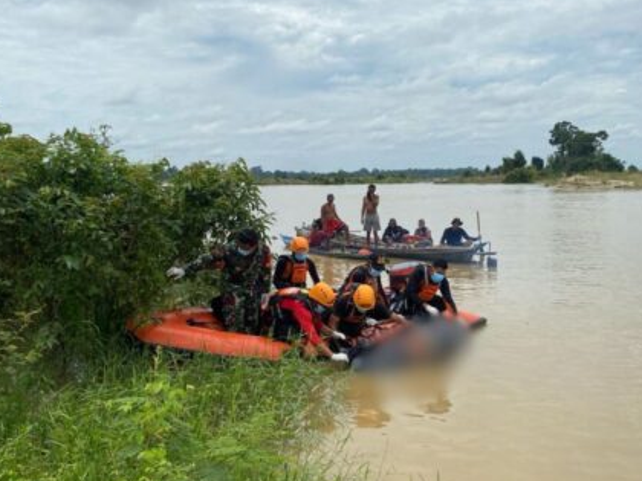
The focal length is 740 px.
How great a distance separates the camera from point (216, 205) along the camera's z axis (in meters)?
8.09

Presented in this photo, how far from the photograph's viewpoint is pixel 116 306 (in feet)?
22.1

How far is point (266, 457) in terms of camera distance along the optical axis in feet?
13.8

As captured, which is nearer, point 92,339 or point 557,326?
point 92,339

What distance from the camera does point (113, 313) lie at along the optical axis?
686 centimetres

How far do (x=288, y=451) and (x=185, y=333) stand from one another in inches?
79.5

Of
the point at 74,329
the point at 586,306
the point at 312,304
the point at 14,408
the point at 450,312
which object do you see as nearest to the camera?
the point at 14,408

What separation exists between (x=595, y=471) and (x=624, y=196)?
43.6 metres

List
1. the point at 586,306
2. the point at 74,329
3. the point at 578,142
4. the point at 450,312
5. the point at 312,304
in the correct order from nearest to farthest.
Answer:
the point at 74,329, the point at 312,304, the point at 450,312, the point at 586,306, the point at 578,142

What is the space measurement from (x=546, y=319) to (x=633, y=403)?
3970mm

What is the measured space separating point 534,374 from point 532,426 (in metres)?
1.66

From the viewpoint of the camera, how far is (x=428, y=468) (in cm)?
524

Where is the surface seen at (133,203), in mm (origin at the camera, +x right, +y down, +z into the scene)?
(-1666, -326, 6639)

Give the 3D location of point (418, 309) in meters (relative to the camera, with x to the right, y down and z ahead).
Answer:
(1.18, 0.84, 8.89)

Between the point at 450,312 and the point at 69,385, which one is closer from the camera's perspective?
the point at 69,385

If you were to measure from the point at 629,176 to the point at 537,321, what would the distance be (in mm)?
56181

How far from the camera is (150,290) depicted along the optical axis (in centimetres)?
675

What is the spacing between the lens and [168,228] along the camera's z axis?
728 cm

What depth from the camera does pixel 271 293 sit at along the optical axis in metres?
7.93

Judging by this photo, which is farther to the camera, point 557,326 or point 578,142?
point 578,142

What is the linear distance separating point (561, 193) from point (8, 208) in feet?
168

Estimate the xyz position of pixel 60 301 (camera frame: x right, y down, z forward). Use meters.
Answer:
(-2.17, 0.51, 6.22)

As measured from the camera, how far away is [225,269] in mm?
7593
